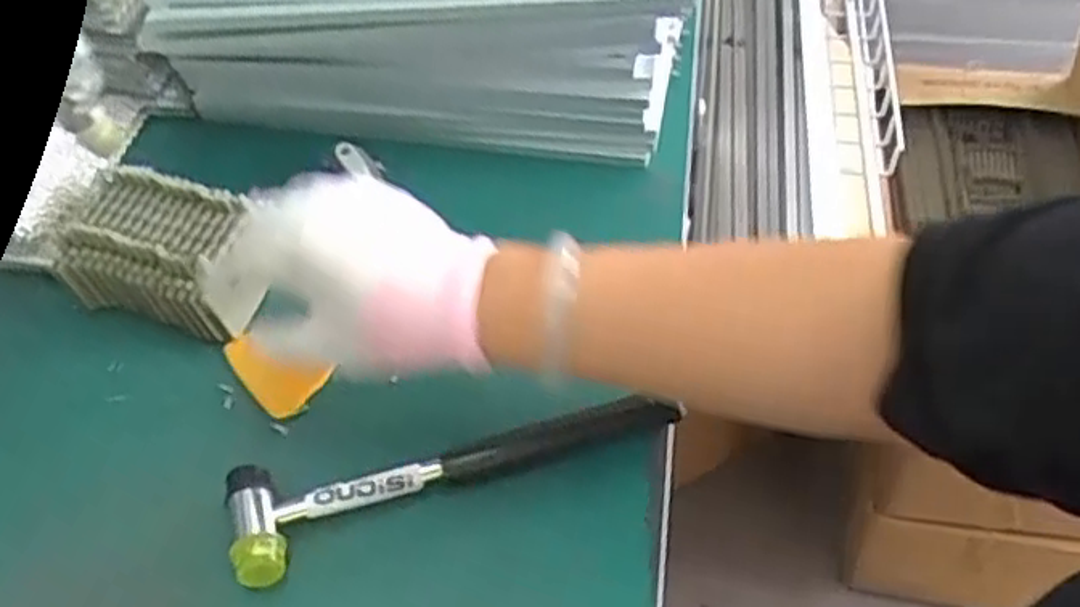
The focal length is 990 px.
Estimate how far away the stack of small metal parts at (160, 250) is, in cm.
61.6
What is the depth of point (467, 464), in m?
0.512
